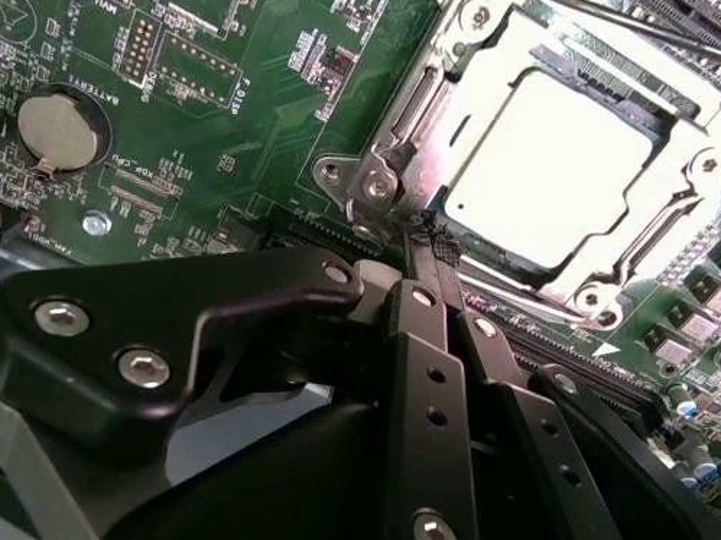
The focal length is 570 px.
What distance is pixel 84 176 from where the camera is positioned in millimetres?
160

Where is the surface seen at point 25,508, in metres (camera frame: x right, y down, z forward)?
(-0.045, 0.032, 0.076)

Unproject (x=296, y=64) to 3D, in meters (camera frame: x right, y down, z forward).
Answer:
(-0.015, -0.050, 0.142)

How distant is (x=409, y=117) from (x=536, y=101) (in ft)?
0.099

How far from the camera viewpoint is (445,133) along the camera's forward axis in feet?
0.462

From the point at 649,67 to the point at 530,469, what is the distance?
0.343 ft

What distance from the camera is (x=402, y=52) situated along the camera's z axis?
13.9cm

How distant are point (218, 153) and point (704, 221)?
0.132m

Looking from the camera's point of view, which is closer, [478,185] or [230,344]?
[230,344]

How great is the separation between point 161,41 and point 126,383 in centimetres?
10.3

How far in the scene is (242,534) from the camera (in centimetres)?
6.2

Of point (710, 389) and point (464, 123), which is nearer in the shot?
point (464, 123)

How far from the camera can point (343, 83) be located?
0.470ft

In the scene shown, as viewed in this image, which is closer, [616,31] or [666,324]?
[616,31]

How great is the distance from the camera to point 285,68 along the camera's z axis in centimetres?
14.2

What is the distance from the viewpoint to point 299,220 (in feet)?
0.529

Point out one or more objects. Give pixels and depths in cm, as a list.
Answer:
- thin locking lever [639,26]: 13.1 cm
- green motherboard [250,77]: 14.4 cm
- coin battery [62,129]: 14.7 cm
- cpu cover [656,230]: 15.2 cm

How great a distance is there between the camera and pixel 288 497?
69mm
